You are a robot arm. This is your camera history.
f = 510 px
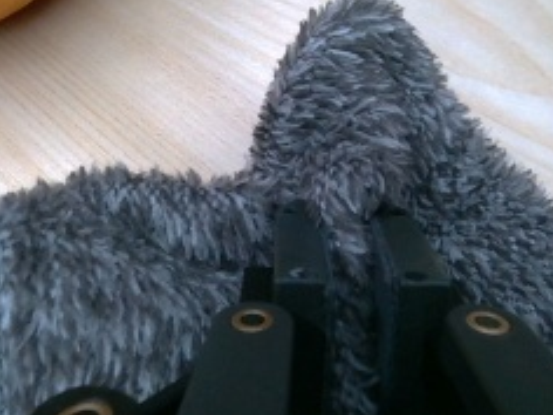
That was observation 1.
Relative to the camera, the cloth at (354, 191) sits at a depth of 88 mm.
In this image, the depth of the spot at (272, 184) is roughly 93 mm.
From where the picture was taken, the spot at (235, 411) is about 53 mm away.
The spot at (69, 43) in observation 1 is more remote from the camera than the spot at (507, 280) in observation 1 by 68 mm.
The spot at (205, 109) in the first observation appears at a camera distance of 140 mm.
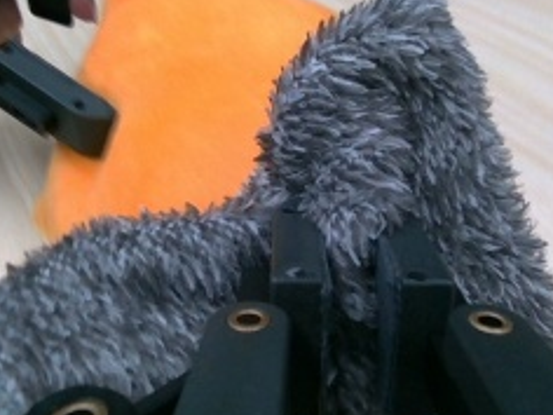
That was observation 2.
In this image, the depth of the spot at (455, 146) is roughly 92 mm.
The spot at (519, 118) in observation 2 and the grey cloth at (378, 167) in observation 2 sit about 196 mm from each other.
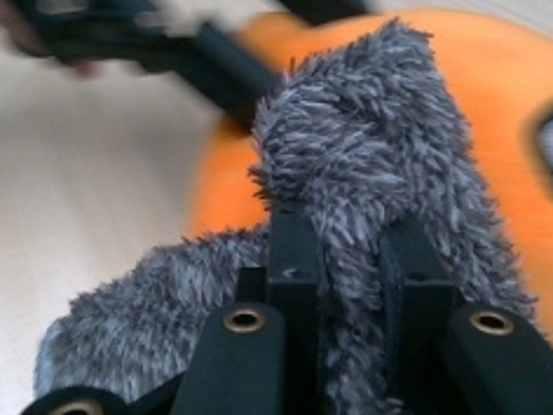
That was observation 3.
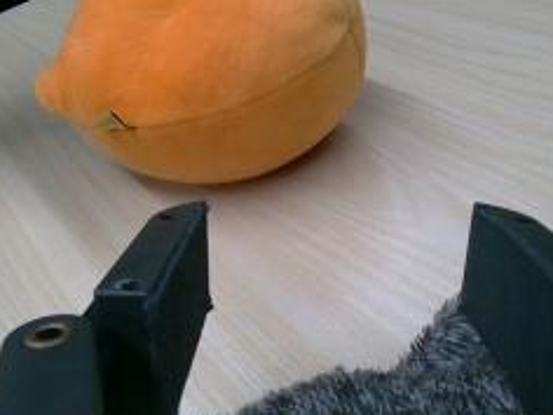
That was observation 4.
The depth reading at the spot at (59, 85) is 227 mm.
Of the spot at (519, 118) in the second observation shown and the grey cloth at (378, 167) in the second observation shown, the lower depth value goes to the grey cloth at (378, 167) in the second observation shown.
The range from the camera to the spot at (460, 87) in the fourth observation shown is 276 mm.
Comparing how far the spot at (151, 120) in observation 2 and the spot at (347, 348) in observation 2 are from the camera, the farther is the spot at (151, 120) in observation 2.
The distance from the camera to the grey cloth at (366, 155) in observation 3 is 88 mm.
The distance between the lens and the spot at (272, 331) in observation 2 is 66 mm.
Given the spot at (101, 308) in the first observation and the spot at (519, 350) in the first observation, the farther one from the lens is the spot at (101, 308) in the first observation.
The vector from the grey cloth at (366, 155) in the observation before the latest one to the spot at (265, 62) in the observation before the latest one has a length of 47 mm.
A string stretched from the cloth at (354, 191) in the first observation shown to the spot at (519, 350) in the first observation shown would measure 38 mm.
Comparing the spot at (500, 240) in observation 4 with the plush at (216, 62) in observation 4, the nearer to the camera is the spot at (500, 240) in observation 4.
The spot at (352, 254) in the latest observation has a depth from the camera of 208 mm.
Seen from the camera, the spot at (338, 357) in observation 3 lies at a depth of 79 mm.
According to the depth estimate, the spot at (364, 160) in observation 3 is 88 mm from the camera.
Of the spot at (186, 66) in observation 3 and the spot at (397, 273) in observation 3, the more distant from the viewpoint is the spot at (186, 66) in observation 3.
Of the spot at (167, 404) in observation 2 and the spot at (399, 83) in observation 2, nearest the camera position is the spot at (167, 404) in observation 2.
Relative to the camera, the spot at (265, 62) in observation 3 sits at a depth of 122 mm.
